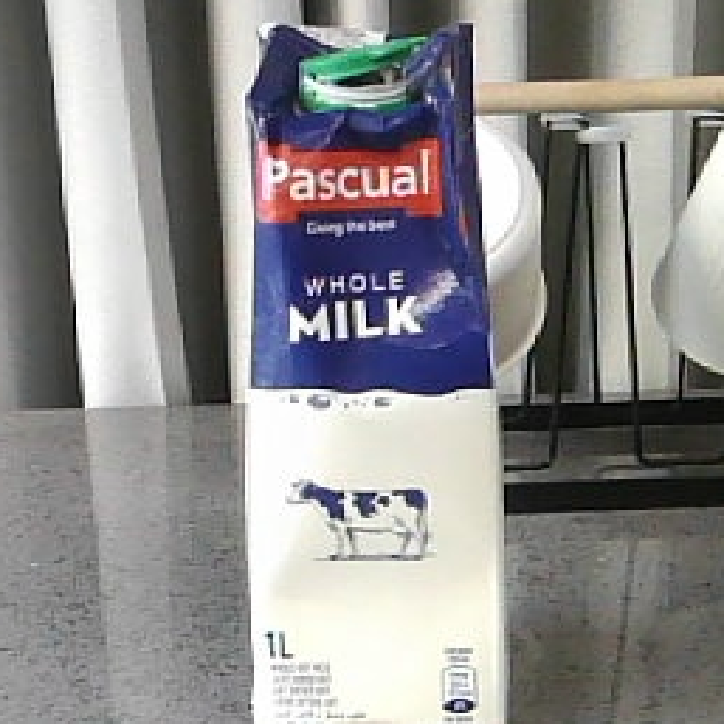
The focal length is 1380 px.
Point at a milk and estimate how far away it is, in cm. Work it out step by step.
Position in the image: (376, 381)
Opposite edges: (251, 385), (493, 378)
Size in the image = √((493 - 251)² + (385 - 378)²) = 242 px
Actual size ≈ 6.5 cm
Depth = focal length × actual size / size in the image = 1380 × 6.5 / 242 = 37.1 cm
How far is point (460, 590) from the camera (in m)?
0.388
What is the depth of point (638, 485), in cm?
59.8
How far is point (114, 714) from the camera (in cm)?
43.2
